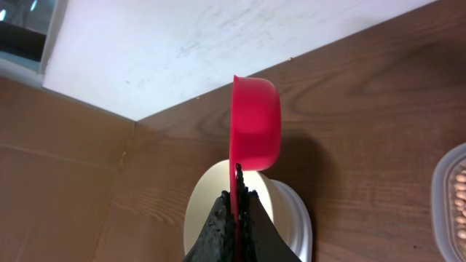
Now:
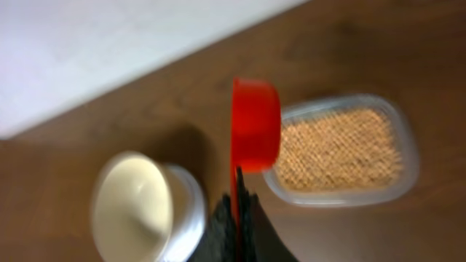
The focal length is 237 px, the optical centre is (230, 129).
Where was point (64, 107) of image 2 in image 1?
[180, 99]
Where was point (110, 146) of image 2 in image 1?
[213, 142]
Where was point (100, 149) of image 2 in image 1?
[203, 143]
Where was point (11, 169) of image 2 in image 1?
[135, 147]
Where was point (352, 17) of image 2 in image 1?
out of view
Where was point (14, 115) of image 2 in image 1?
[143, 102]
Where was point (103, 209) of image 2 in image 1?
[196, 207]
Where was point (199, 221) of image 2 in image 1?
[302, 257]
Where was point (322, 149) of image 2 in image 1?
out of view
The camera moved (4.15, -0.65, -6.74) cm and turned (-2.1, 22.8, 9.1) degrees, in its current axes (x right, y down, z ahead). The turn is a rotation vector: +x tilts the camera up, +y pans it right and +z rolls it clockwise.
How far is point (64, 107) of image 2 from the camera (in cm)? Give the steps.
Match in image 1: (180, 99)
Lens distortion: small
Corrected for the turn = (180, 99) rotated by (2.1, -22.8, -9.1) degrees = (59, 102)
Disparity in x = 59 − 64 = -5 px, too small to triangulate
Depth ≈ 68.6 cm
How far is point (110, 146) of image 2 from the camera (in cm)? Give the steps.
Match in image 1: (213, 142)
Lens distortion: small
Corrected for the turn = (213, 142) rotated by (2.1, -22.8, -9.1) degrees = (112, 145)
Disparity in x = 112 − 110 = 2 px, too small to triangulate
Depth ≈ 56.2 cm
